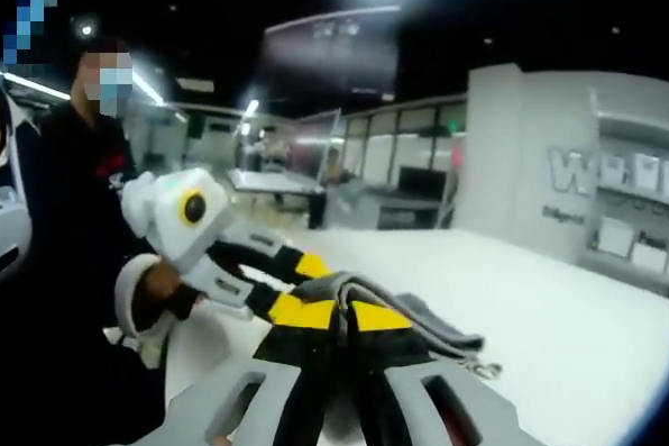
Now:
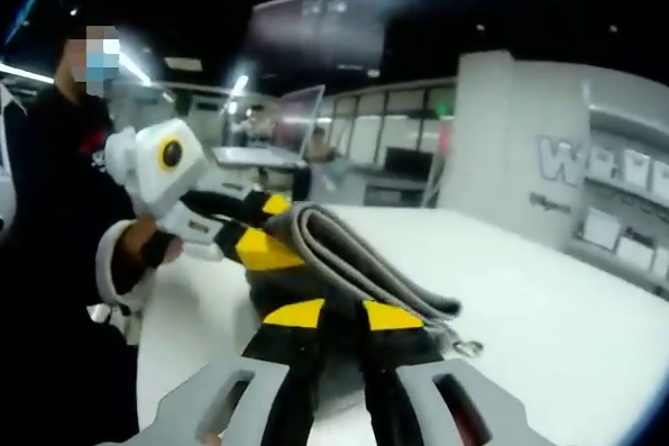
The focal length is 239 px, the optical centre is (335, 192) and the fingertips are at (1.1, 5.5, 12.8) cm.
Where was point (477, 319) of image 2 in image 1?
[495, 342]
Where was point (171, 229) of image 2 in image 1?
[197, 285]
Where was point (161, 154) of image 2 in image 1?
[182, 208]
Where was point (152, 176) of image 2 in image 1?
[174, 232]
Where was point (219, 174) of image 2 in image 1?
[244, 222]
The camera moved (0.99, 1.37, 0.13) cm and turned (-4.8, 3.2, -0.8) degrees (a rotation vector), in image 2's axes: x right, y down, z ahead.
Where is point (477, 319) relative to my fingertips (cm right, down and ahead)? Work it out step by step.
Match in image 1: (495, 342)
Lens distortion: too large to triangulate
Depth by eye ≈ 26.4 cm
Right of the camera ≈ 20.5 cm
Down from the camera ≈ 18.3 cm
Offset = (right, down, depth) − fingertips = (20.5, 18.3, 26.4) − (1.1, 5.5, 12.8) = (19.4, 12.8, 13.6) cm
Would closing now pinch that exact spot? no
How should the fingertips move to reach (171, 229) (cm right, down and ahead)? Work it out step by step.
Match in image 1: (197, 285)
Lens distortion: too large to triangulate
Depth by eye ≈ 16.1 cm
Right of the camera ≈ -13.5 cm
Down from the camera ≈ 3.1 cm
Offset = (right, down, depth) − fingertips = (-13.5, 3.1, 16.1) − (1.1, 5.5, 12.8) = (-14.6, -2.4, 3.3) cm
Would closing now pinch that exact spot? no
